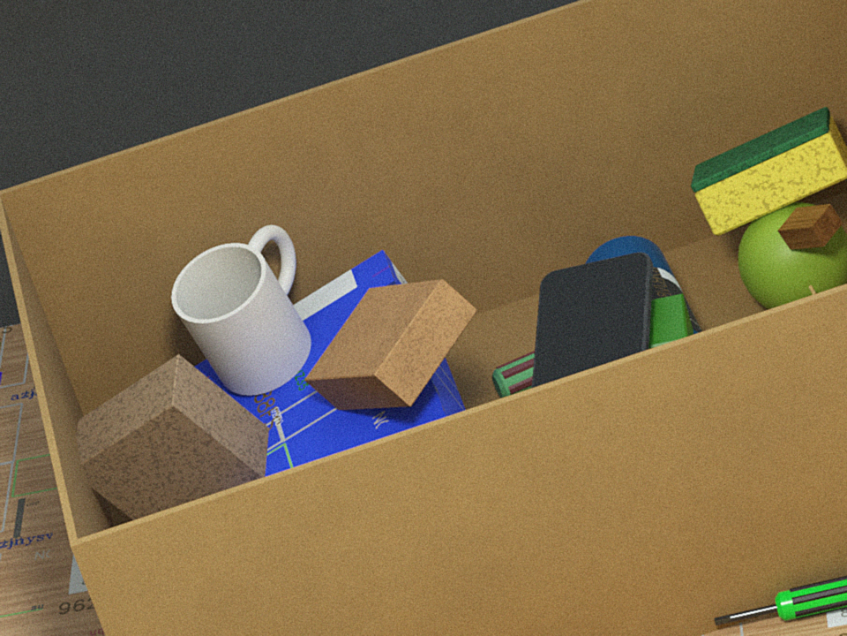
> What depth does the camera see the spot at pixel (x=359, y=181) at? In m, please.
About 2.55 metres.
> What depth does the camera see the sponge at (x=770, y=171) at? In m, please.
About 2.49 metres.
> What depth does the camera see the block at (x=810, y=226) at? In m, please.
About 2.45 metres.
